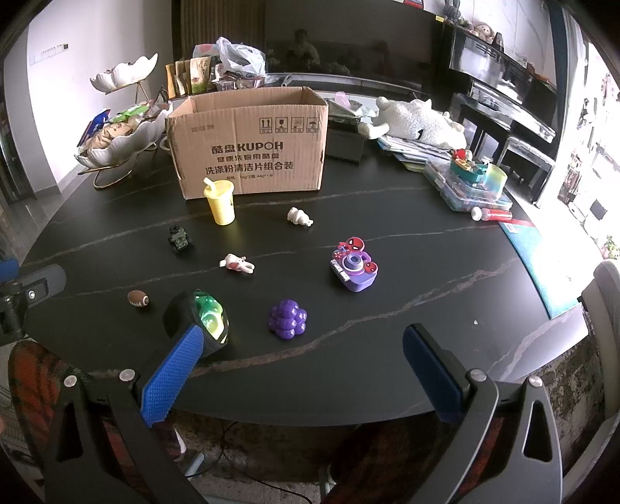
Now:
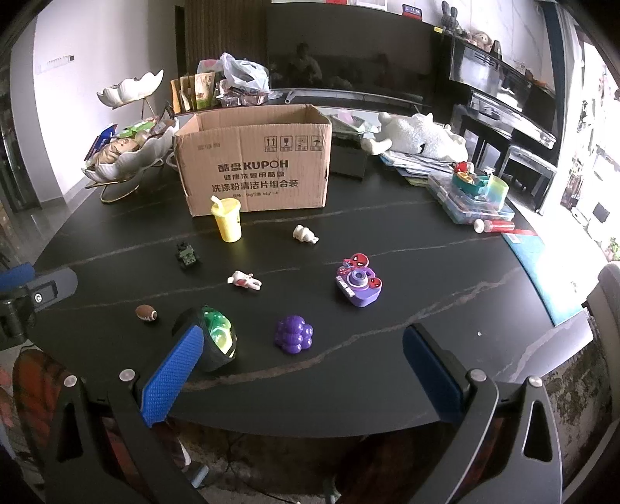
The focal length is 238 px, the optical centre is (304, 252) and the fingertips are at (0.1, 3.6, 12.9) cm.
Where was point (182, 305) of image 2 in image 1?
[174, 290]
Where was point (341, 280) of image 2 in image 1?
[336, 264]
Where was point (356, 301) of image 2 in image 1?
[351, 285]
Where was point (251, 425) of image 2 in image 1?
[245, 414]
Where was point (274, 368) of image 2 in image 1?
[268, 354]
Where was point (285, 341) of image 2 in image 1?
[279, 326]
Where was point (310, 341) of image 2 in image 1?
[304, 326]
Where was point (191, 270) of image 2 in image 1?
[184, 254]
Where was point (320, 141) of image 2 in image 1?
[316, 123]
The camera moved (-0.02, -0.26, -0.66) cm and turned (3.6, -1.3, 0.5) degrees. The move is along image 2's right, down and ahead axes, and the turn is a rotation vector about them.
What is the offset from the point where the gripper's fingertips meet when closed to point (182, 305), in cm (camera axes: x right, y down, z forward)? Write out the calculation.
Match in image 1: (174, 290)
Lens distortion: too large to triangulate
Depth by eye ≈ 26.0 cm
Right of the camera ≈ -15.0 cm
Down from the camera ≈ 6.5 cm
From the fingertips = (right, down, depth) - fingertips = (-15.0, 6.5, 26.0) - (0.1, 3.6, 12.9) = (-15.1, 2.9, 13.1) cm
Between the fingers? no
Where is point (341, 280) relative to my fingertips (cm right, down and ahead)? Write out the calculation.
Match in image 1: (336, 264)
Lens distortion: small
With the camera's turn undone = (336, 264) rotated by (-3.6, 1.3, -0.5) degrees = (342, 279)
Disparity in x = 342 - 341 = 1 px, too small to triangulate
Depth by eye ≈ 27.0 cm
Right of the camera = (x - centre x) × depth / focal length = (341 - 304) × 27.0 / 238 = 4.2 cm
Down from the camera = (y - centre y) × depth / focal length = (280 - 252) × 27.0 / 238 = 3.2 cm
From the fingertips = (right, down, depth) - fingertips = (4.2, 3.2, 27.0) - (0.1, 3.6, 12.9) = (4.1, -0.4, 14.1) cm
Between the fingers? no
